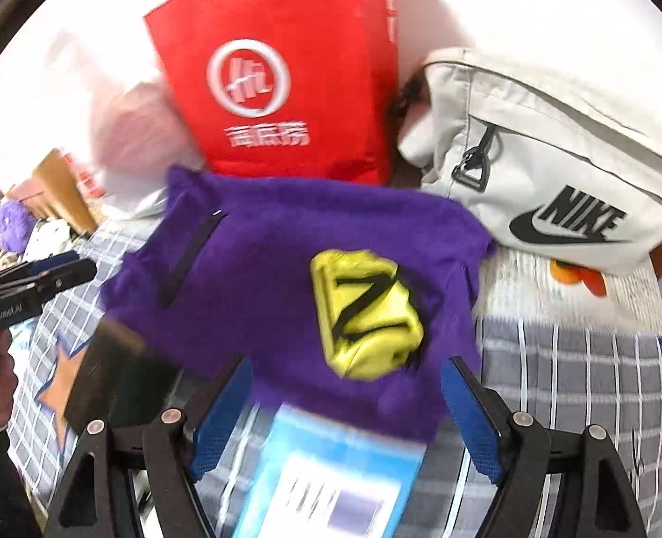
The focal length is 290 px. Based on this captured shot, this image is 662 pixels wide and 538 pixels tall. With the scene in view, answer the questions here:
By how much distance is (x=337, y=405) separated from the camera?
0.630 feet

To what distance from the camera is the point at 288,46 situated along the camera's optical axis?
0.180 metres

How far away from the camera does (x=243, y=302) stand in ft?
0.854

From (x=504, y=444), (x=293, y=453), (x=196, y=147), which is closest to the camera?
(x=504, y=444)

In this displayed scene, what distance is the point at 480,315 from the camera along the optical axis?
22.1 centimetres

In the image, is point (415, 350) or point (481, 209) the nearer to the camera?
point (415, 350)

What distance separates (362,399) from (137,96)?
0.431 m

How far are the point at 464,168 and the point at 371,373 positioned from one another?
0.621 ft

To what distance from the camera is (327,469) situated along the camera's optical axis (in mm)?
127

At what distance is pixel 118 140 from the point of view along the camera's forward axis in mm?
252

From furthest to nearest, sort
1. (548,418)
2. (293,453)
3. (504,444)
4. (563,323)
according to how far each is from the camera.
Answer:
(563,323)
(548,418)
(293,453)
(504,444)

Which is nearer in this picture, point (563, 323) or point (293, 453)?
point (293, 453)

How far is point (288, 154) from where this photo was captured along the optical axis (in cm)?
28.0

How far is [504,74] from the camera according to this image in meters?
0.151

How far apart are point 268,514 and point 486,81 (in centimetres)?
33.0

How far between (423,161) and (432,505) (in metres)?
0.297

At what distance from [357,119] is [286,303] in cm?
17.5

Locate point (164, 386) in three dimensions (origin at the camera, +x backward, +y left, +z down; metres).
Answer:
(-0.215, 0.154, 0.104)

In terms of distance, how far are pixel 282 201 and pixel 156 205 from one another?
0.190 meters

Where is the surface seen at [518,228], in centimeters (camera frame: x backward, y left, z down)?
(-22.4, -17.3, -3.9)

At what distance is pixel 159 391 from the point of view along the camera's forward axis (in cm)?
20.9

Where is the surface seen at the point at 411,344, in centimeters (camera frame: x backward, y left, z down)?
(-19.3, -5.7, 5.3)
